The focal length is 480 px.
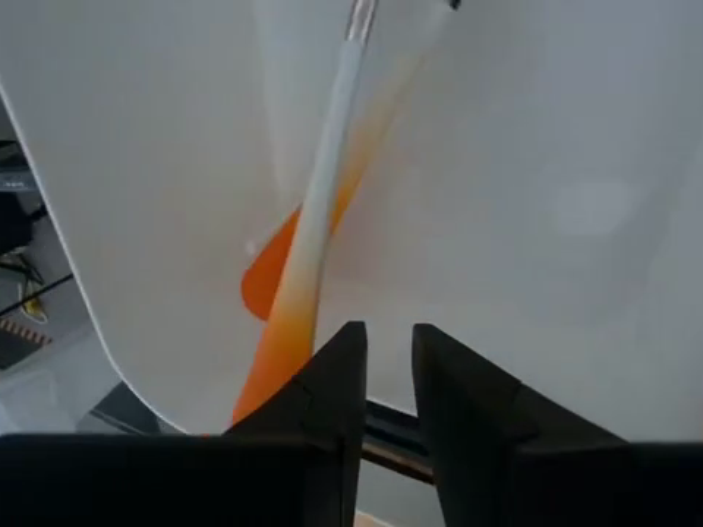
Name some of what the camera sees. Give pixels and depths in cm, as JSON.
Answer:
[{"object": "white tray", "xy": [583, 220], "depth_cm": 13.4}]

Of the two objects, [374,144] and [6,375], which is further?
[6,375]

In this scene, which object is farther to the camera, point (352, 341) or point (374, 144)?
point (374, 144)

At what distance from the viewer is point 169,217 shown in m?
0.137

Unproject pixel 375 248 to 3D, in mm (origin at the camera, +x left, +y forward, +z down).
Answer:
(-8, 166, -5)

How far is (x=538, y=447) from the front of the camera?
56mm

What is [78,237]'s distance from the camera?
0.113 metres

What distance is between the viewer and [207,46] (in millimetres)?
133

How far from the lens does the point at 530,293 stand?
15.3cm

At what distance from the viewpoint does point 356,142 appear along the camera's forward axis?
14.7 centimetres

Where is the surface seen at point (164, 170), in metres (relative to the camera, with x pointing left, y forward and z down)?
(0.052, 0.132, -0.026)

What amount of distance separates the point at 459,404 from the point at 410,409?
6.6cm

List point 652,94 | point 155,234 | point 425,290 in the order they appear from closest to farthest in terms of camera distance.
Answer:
point 652,94 → point 155,234 → point 425,290

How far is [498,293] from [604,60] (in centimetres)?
7.4

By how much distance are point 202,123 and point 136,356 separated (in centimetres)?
7.1

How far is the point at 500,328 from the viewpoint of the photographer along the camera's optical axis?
0.164m

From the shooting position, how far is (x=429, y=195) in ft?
0.489

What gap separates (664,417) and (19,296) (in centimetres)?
277.8
